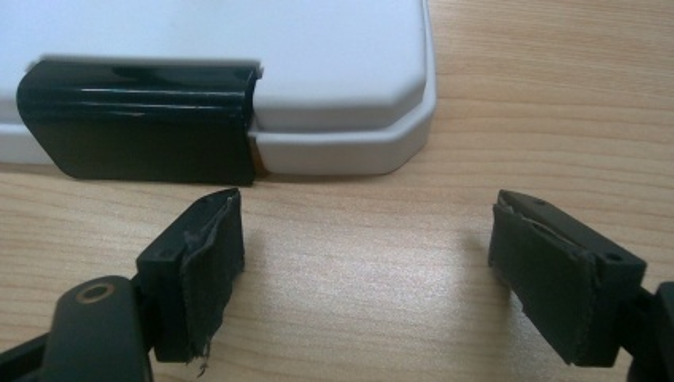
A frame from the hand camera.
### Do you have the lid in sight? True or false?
true

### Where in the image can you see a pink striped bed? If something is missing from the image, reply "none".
none

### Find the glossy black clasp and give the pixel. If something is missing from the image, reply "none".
[139, 120]

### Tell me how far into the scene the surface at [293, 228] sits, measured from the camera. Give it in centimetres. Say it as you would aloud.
eleven centimetres

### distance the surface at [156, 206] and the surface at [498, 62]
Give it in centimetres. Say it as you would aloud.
fifteen centimetres

